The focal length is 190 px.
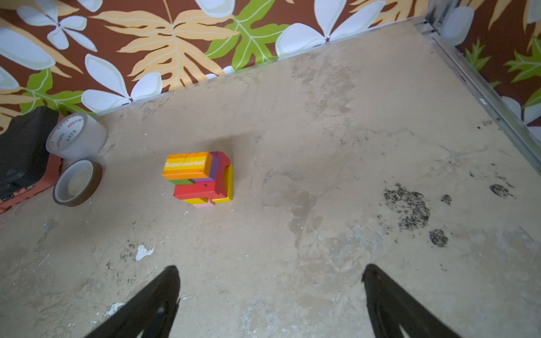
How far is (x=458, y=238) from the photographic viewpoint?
8.71 inches

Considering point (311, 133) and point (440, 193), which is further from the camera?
point (311, 133)

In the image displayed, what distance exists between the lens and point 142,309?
71mm

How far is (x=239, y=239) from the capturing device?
0.273 metres

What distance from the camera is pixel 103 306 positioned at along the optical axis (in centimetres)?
27.5

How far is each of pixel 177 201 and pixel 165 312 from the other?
0.260 meters

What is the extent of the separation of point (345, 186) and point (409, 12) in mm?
407

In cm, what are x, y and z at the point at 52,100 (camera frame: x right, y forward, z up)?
(-53.6, 46.7, 15.4)

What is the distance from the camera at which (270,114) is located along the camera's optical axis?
14.08 inches

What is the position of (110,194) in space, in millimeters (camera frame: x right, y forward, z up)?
(-301, 359, -47)

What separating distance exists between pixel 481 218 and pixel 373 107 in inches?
7.59

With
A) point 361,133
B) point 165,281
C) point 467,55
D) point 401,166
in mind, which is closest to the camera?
point 165,281

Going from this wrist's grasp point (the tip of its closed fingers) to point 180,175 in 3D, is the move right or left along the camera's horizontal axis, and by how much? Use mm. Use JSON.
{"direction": "left", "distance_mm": 110}

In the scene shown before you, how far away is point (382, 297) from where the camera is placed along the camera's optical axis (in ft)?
0.244

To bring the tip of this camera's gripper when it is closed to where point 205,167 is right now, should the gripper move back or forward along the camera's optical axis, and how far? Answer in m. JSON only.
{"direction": "forward", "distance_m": 0.137}

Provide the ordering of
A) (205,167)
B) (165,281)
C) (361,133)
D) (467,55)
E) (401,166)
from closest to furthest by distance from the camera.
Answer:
(165,281) < (205,167) < (401,166) < (361,133) < (467,55)

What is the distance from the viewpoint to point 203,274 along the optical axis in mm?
264

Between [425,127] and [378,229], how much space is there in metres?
0.166

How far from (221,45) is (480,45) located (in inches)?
19.44

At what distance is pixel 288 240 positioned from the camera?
0.852 feet

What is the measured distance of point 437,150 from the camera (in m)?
0.267

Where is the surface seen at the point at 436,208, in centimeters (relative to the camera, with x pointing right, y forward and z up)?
(20.8, 23.8, -4.8)

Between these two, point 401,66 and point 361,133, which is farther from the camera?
point 401,66

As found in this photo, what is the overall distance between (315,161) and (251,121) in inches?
5.58

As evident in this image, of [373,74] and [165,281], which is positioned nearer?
[165,281]

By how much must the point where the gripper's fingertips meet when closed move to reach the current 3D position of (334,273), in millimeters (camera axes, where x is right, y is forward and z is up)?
(80, 138, -71)

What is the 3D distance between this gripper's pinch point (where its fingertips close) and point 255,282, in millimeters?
177
